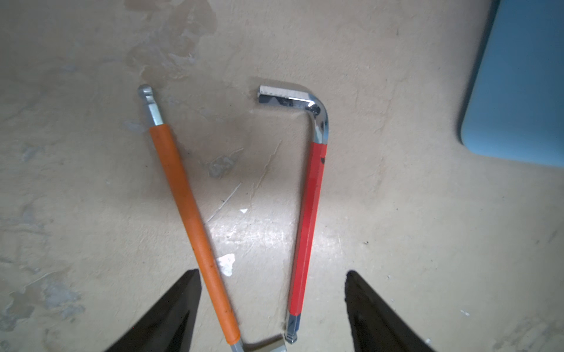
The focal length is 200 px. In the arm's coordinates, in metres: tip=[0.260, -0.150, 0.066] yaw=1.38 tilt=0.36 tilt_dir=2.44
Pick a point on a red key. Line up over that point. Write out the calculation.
Red key: pixel (307, 219)
Going straight down, the gripper lands at: (256, 231)
Error right in the image ≈ 0.036 m
Error up in the image ≈ 0.010 m
Image right, in the arm's axes = (cos(yaw), sin(yaw)) = (cos(1.38), sin(1.38)) = (0.190, 0.982)
Image up, in the arm's axes = (-sin(yaw), cos(yaw)) = (-0.982, 0.190)
Move = error right × image right + error up × image up = 0.036 × (0.190, 0.982) + 0.010 × (-0.982, 0.190) = (-0.003, 0.037) m
New position = tip + move = (0.260, -0.150) + (-0.003, 0.037) = (0.257, -0.113) m
Distance to move = √((-0.003)² + 0.037²) = 0.037 m
Lined up before the move (within 0.02 m)? 0.037 ≥ 0.02, so no
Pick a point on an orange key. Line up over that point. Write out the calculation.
Orange key: pixel (189, 207)
Going straight down, the gripper lands at: (256, 231)
Error right in the image ≈ -0.044 m
Error up in the image ≈ 0.023 m
Image right, in the arm's axes = (cos(yaw), sin(yaw)) = (cos(1.38), sin(1.38)) = (0.190, 0.982)
Image up, in the arm's axes = (-sin(yaw), cos(yaw)) = (-0.982, 0.190)
Move = error right × image right + error up × image up = -0.044 × (0.190, 0.982) + 0.023 × (-0.982, 0.190) = (-0.031, -0.039) m
New position = tip + move = (0.260, -0.150) + (-0.031, -0.039) = (0.229, -0.189) m
Distance to move = √((-0.031)² + (-0.039)²) = 0.050 m
Lined up before the move (within 0.02 m)? 0.050 ≥ 0.02, so no
